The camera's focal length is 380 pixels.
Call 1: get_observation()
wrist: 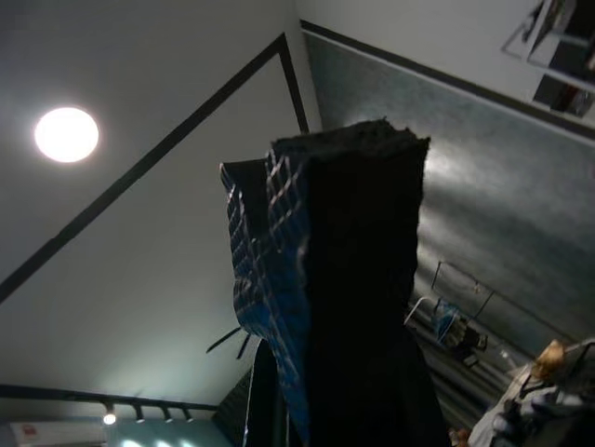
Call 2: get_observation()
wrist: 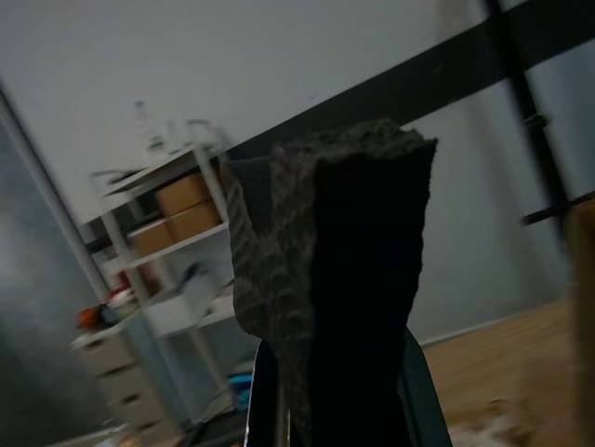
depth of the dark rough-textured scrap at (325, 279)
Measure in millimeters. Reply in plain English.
Roughly 59mm.

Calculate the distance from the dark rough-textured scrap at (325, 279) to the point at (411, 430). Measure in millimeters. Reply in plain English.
It comes to 40mm.

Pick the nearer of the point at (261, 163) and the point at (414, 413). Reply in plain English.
The point at (414, 413) is nearer.

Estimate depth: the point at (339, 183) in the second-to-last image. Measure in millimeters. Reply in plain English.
The depth is 72mm.

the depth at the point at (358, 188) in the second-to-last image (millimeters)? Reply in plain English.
That's 73mm.

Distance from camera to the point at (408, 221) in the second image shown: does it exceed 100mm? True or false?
false

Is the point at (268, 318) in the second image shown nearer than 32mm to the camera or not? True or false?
false

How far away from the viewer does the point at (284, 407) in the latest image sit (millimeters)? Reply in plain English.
83mm from the camera.

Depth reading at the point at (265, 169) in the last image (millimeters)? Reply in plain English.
I'd estimate 91mm.

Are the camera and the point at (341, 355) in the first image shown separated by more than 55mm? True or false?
true

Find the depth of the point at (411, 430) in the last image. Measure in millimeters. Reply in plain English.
74mm from the camera.

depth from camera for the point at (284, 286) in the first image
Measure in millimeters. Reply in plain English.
That's 79mm.

